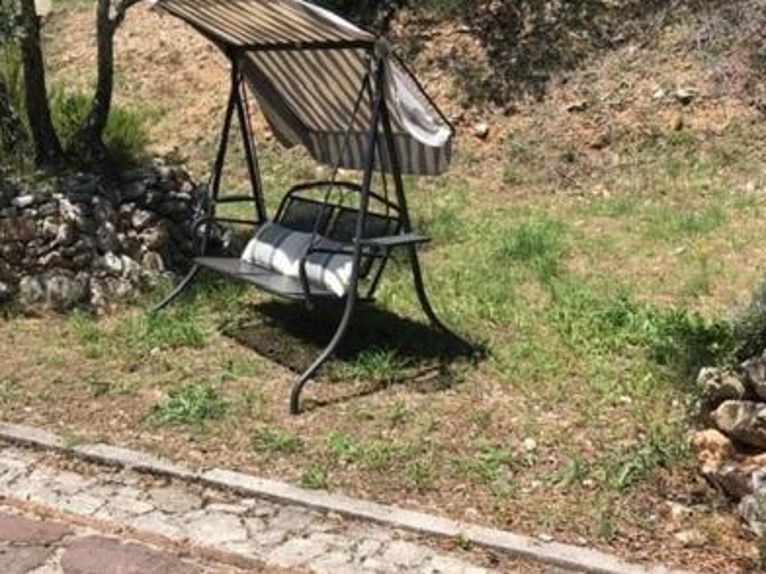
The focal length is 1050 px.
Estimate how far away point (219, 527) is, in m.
4.02
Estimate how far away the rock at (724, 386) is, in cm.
437.5
